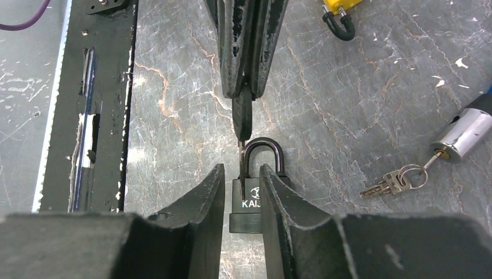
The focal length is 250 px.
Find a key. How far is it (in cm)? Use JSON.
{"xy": [393, 185], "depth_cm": 21.2}
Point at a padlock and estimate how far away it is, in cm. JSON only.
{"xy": [245, 217], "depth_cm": 21.3}
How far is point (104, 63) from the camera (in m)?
0.340
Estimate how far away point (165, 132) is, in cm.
28.9
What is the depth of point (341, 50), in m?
0.258
